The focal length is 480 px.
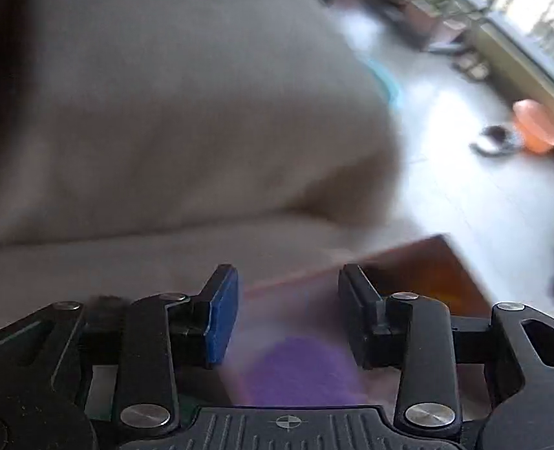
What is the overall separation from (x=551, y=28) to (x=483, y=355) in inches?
96.30

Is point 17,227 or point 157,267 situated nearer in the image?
point 17,227

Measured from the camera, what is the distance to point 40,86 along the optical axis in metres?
0.214

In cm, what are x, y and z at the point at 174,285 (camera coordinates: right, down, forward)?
(-6.7, 4.1, 31.3)

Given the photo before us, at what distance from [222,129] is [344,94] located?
8.5 centimetres

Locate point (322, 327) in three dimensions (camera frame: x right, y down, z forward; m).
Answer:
(0.029, 0.068, 0.313)

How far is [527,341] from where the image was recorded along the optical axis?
3.13 inches

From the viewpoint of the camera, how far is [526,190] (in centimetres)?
156.8

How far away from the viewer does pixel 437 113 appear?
1.696 meters

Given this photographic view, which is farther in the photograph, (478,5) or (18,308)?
(478,5)

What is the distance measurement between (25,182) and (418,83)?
1.799 meters

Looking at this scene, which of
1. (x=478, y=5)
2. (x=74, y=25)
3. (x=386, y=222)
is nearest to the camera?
(x=74, y=25)

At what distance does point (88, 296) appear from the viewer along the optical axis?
0.286m

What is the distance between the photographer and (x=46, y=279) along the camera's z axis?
11.01 inches

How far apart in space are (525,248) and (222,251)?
1.318 meters

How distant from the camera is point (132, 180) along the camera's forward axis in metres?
0.276

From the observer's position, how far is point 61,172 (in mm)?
245

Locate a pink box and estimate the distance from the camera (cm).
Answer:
[421, 269], 34.2 cm
